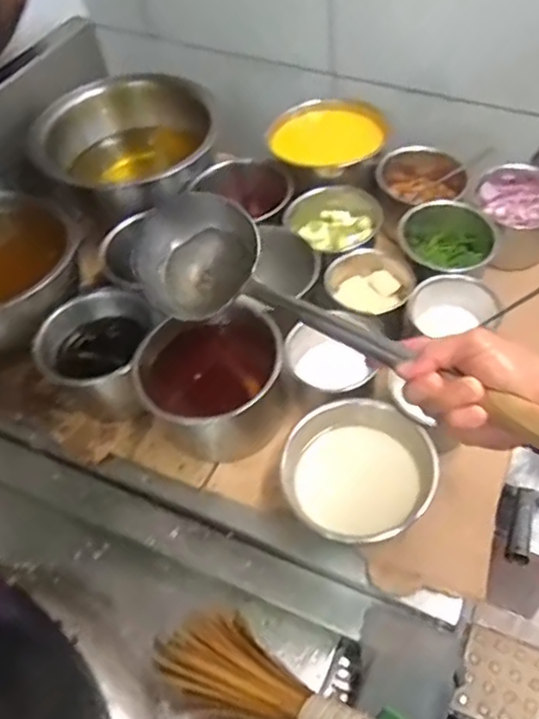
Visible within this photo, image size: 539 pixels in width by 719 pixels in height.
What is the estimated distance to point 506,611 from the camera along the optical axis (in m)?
1.38

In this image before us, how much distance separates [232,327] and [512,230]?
42.4 cm

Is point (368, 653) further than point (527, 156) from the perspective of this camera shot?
No

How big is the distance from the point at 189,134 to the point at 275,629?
795 millimetres

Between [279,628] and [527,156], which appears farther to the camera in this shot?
[527,156]

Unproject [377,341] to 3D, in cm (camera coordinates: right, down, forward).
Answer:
(9.5, -1.5, 53.8)

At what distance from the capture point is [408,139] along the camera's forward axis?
1192mm

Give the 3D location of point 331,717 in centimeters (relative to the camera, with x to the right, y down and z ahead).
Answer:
(6.0, 35.0, 59.3)

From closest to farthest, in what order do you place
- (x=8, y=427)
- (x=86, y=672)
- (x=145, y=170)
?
(x=86, y=672) < (x=8, y=427) < (x=145, y=170)

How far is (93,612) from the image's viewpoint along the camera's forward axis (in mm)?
756

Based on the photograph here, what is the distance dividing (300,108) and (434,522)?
65.4cm

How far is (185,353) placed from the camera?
2.587ft

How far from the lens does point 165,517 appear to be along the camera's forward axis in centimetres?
78.6

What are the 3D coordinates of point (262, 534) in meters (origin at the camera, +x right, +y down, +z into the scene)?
(-0.008, 0.209, 0.741)

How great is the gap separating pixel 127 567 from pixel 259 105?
36.74 inches

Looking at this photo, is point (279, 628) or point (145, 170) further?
point (145, 170)

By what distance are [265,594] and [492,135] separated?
0.85 m

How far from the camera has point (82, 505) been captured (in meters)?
0.82

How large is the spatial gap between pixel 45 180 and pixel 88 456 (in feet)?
1.45

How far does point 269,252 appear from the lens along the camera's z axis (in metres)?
0.84

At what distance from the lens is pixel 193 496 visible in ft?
2.54

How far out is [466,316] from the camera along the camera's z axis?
836 mm

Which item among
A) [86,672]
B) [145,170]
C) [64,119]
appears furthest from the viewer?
[145,170]
